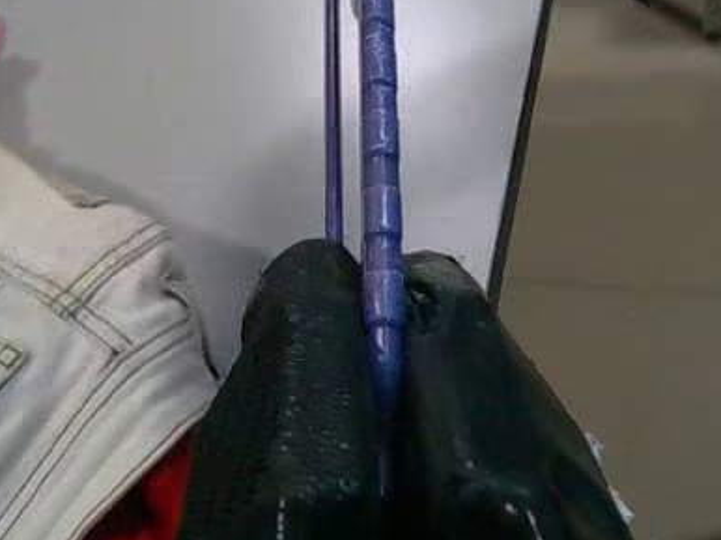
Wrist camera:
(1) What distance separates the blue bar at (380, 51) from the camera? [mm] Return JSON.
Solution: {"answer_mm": 92}
